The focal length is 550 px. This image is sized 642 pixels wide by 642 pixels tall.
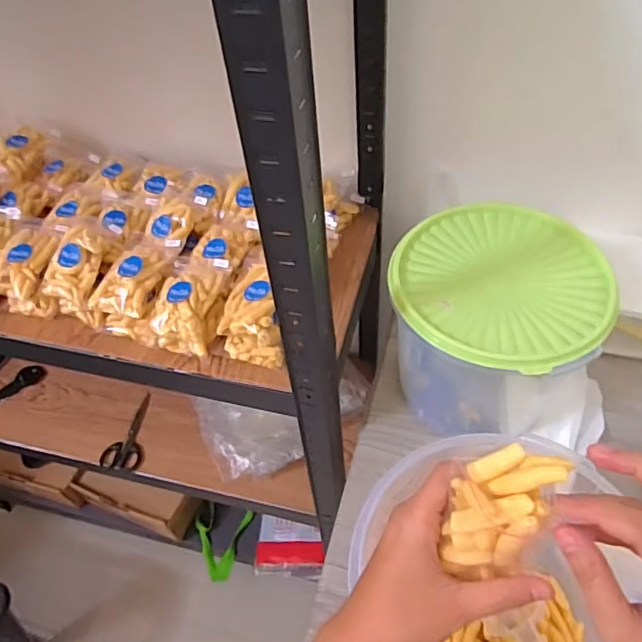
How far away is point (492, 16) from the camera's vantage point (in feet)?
1.948

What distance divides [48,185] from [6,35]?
28.5 cm

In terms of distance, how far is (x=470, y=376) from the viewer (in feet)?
2.158

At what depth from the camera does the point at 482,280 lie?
1.786 ft

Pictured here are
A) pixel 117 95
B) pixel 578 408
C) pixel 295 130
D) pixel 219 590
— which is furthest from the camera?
pixel 219 590

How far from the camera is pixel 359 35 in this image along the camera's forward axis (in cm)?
58.2

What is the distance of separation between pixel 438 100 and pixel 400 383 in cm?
33.7

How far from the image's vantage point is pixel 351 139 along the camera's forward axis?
2.269 feet

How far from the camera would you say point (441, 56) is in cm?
61.6

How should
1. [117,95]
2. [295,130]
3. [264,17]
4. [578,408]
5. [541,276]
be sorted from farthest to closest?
[117,95], [578,408], [541,276], [295,130], [264,17]

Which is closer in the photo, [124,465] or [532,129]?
[532,129]

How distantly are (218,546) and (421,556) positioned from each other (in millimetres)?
999

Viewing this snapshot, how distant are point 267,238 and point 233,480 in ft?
1.890

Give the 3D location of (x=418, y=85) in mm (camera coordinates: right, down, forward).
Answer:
(112, -270, 637)

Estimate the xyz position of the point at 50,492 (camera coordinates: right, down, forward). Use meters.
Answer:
(-0.607, 0.385, 1.243)

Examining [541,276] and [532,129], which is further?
[532,129]

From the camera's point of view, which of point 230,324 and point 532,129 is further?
point 532,129

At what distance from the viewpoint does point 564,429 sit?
61.2 centimetres

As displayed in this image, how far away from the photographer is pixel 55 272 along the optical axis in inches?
24.90

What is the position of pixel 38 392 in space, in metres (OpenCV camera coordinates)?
(-0.538, 0.136, 1.054)

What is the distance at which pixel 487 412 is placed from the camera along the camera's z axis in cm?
64.5

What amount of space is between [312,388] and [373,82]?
346 millimetres

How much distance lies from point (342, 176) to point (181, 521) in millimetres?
850
